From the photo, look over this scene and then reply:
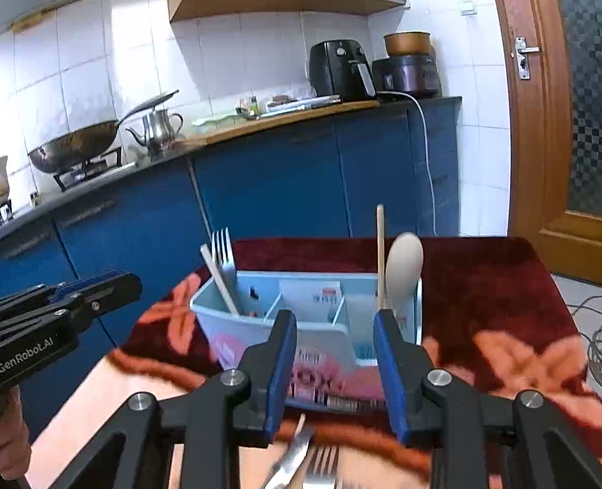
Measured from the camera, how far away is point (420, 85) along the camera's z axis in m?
1.192

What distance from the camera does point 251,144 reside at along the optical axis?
0.812 meters

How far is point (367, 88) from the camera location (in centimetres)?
109.1

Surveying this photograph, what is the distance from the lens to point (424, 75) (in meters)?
1.180

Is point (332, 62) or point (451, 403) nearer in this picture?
point (451, 403)

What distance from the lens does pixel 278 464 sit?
0.211 metres

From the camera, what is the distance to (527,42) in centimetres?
79.3

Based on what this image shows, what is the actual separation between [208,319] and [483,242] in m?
0.421

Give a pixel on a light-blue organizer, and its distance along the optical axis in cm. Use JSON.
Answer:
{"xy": [250, 334], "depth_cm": 23.8}

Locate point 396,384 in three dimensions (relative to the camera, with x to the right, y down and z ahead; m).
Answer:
(0.025, 0.038, 0.077)

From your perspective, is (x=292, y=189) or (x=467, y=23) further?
(x=467, y=23)

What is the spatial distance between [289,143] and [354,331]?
2.311 feet

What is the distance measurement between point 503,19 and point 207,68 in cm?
124.1

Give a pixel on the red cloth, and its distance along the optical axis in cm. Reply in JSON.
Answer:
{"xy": [485, 292], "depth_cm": 34.0}

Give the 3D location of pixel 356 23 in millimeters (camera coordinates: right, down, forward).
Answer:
(273, -1217, 1413)

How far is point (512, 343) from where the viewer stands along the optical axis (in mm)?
258

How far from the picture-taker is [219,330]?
0.255m

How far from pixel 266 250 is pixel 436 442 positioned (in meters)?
0.520

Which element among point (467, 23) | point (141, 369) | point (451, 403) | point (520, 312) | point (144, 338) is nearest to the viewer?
point (451, 403)
